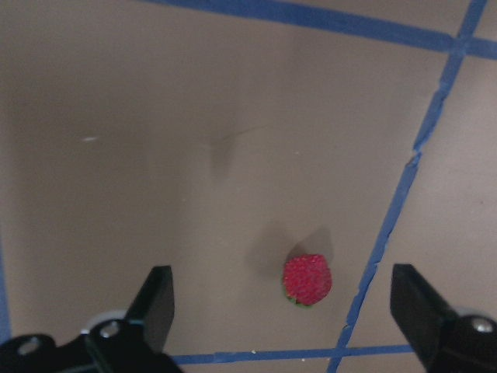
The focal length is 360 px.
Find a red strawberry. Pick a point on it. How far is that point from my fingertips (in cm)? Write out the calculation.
Where the fingertips would meet: at (281, 273), depth ≈ 15.9 cm
Red strawberry: at (306, 273), depth ≈ 22.5 cm
Ahead = object depth - fingertip depth = 22.5 - 15.9 = 6.6 cm
Right of the fingertips ≈ 2.0 cm
Down from the fingertips ≈ 1.6 cm
Straight-line distance = √(ahead² + right² + down²) = √(6.6² + 2.0² + 1.6²) = 7.1 cm
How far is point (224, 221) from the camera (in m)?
0.223
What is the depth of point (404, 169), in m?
0.230
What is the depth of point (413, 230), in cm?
25.6
